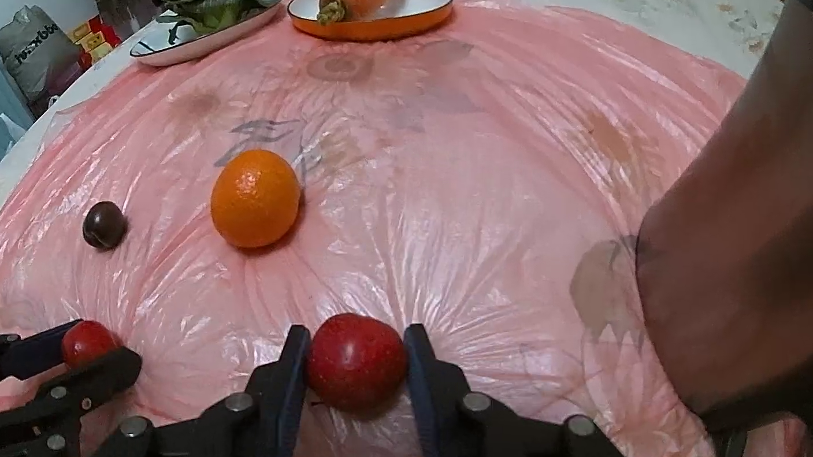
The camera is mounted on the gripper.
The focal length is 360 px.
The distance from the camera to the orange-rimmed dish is 10.3 in.
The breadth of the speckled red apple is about 1.2 in.
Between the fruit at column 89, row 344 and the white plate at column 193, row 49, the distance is 11.3 in.
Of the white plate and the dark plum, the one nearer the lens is the dark plum.
